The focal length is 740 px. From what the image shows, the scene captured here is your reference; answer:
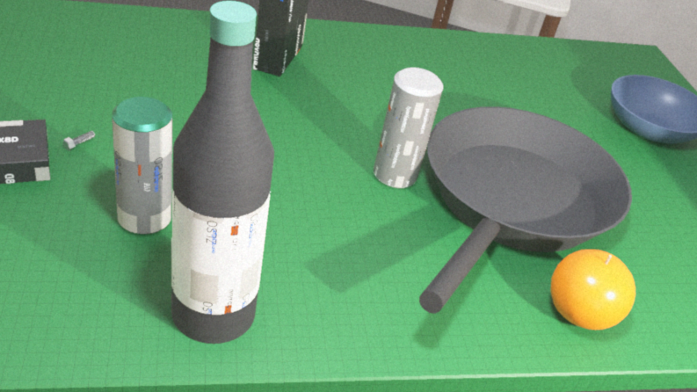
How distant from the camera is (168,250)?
2.395ft

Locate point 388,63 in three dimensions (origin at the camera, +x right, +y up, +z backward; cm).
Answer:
(5.9, 19.2, -107.9)

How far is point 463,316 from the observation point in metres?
0.725

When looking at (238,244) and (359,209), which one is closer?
(238,244)

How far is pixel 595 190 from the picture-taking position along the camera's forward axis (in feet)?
2.952

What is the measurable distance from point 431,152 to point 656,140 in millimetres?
354

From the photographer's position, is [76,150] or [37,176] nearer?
[37,176]

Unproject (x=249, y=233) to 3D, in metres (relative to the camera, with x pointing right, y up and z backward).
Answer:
(-0.078, -0.029, -0.581)

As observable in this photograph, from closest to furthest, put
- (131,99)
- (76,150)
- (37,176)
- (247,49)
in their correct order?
(247,49) → (131,99) → (37,176) → (76,150)

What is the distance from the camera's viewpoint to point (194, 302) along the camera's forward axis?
62.1cm

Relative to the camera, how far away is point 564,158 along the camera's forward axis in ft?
3.081

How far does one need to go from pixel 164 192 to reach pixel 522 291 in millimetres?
374

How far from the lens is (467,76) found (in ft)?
3.569

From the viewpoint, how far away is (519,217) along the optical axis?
850mm

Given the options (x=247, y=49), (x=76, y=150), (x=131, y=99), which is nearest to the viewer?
(x=247, y=49)

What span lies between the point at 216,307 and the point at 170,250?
133mm

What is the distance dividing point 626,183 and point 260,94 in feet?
1.520

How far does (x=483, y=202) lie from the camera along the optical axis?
0.860 metres

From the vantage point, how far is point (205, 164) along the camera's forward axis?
0.531m

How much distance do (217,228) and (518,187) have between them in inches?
17.65

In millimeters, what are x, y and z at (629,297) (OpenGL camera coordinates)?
(265, -96, -702)

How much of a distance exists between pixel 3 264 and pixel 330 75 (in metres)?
0.509
